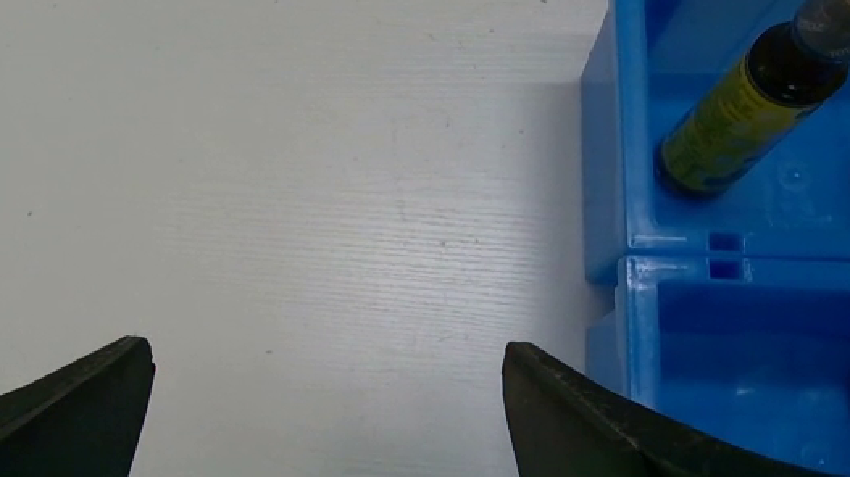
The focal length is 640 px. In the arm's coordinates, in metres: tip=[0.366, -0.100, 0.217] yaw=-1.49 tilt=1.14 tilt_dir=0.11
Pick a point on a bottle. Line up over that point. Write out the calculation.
Bottle: at (794, 68)
Spot straight below the gripper: (366, 407)
Error right in the picture ~ 0.171 m
Error up in the picture ~ 0.119 m
Picture right, in the arm's axes = (cos(yaw), sin(yaw)) = (cos(-1.49), sin(-1.49)) = (0.081, -0.997)
Picture up, in the arm's axes = (-sin(yaw), cos(yaw)) = (0.997, 0.081)
Move = error right * picture right + error up * picture up = 0.171 * (0.081, -0.997) + 0.119 * (0.997, 0.081) = (0.132, -0.161) m
New position = tip + move = (0.366, -0.100) + (0.132, -0.161) = (0.498, -0.261) m
Distance to move = sqrt(0.132**2 + (-0.161)**2) = 0.208 m
Lined up already (within 0.02 m)? 0.208 >= 0.02, so no
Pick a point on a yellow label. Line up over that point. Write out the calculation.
Yellow label: at (736, 124)
Spot straight below the gripper: (366, 407)
Error right in the picture ~ 0.168 m
Error up in the picture ~ 0.116 m
Picture right, in the arm's axes = (cos(yaw), sin(yaw)) = (cos(-1.49), sin(-1.49)) = (0.081, -0.997)
Picture up, in the arm's axes = (-sin(yaw), cos(yaw)) = (0.997, 0.081)
Move = error right * picture right + error up * picture up = 0.168 * (0.081, -0.997) + 0.116 * (0.997, 0.081) = (0.129, -0.158) m
New position = tip + move = (0.366, -0.100) + (0.129, -0.158) = (0.495, -0.258) m
Distance to move = sqrt(0.129**2 + (-0.158)**2) = 0.204 m
Lined up already (within 0.02 m)? 0.204 >= 0.02, so no
